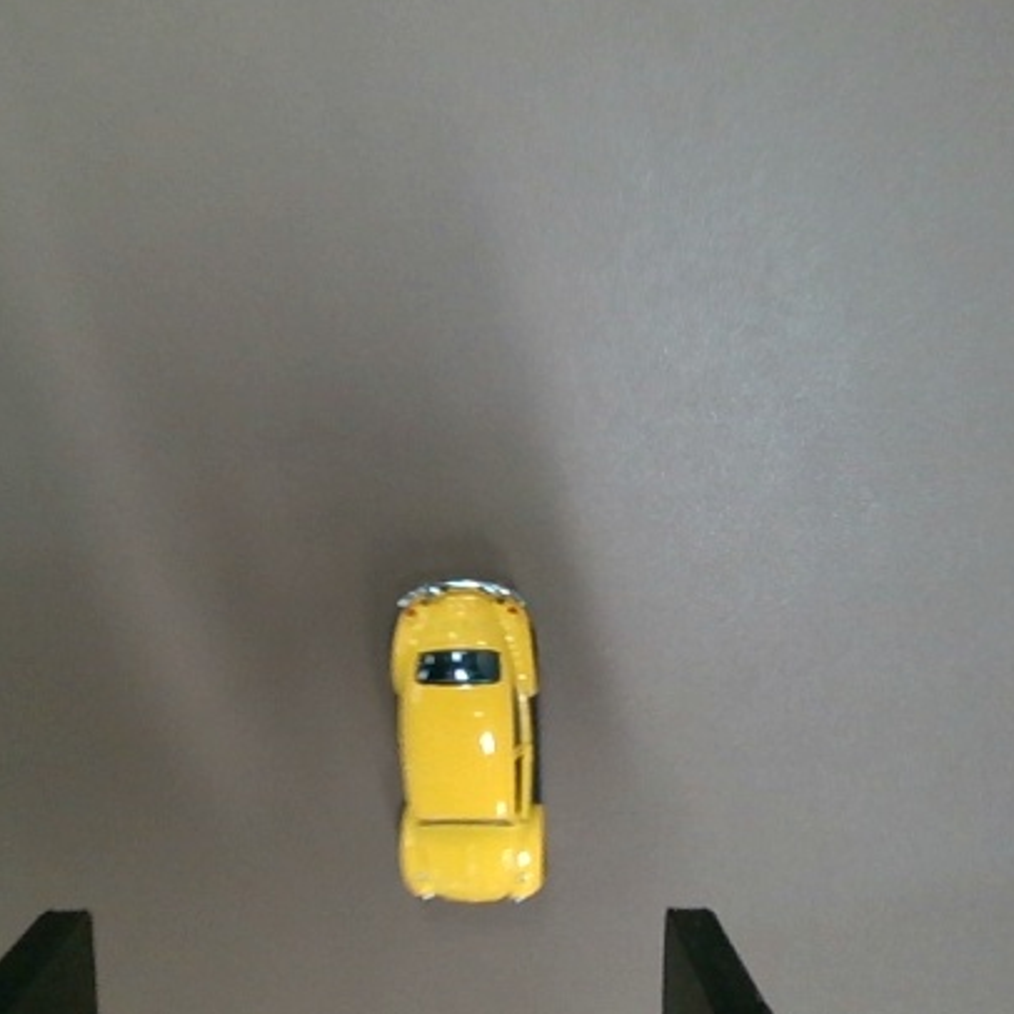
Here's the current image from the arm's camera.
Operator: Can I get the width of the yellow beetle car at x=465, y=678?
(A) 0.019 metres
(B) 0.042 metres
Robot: (B)
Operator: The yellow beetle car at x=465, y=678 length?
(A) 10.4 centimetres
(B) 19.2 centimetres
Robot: (A)
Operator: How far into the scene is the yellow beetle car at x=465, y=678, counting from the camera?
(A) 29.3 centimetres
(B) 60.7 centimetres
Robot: (A)
